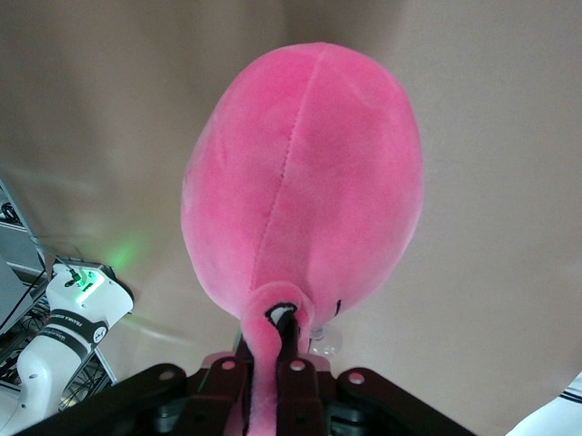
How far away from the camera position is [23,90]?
0.573 metres

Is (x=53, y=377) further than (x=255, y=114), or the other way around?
(x=53, y=377)

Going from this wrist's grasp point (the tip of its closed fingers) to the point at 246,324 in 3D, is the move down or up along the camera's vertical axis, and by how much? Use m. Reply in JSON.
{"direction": "up", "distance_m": 0.020}

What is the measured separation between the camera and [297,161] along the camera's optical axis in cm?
17.3

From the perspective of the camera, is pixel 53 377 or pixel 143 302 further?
pixel 143 302

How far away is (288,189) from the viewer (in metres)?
0.170

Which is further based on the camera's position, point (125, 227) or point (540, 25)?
point (125, 227)

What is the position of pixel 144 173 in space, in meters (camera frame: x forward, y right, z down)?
(0.613, -0.261, -0.084)

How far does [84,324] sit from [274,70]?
812mm

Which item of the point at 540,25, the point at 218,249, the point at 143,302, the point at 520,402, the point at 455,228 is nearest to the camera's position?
the point at 218,249

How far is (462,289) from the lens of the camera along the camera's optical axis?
1.879 ft

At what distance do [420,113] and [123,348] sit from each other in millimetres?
1154

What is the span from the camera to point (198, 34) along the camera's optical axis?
0.433m

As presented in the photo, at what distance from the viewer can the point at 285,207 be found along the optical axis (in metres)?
0.168

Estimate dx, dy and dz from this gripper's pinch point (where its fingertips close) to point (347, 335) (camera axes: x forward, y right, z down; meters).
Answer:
(0.576, 0.124, 0.177)

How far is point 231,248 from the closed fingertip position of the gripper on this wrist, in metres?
0.054

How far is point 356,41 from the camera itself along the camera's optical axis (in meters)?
0.389

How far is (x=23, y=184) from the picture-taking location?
73.8 cm

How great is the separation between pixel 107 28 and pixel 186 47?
115mm

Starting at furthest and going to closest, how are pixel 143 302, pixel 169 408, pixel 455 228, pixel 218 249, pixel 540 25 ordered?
pixel 143 302 > pixel 455 228 > pixel 540 25 > pixel 218 249 > pixel 169 408

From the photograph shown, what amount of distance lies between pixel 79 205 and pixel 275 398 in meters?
0.750

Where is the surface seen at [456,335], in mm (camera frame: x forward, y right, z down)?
(646, 300, 210)

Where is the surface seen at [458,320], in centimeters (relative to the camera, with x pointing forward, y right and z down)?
(61.8, 29.1, 17.4)

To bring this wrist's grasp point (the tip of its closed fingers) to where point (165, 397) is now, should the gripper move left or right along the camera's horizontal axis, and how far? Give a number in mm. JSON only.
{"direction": "left", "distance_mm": 28}

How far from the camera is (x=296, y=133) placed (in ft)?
0.576

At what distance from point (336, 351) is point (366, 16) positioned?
65.9 centimetres

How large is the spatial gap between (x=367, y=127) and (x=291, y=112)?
4.3 cm
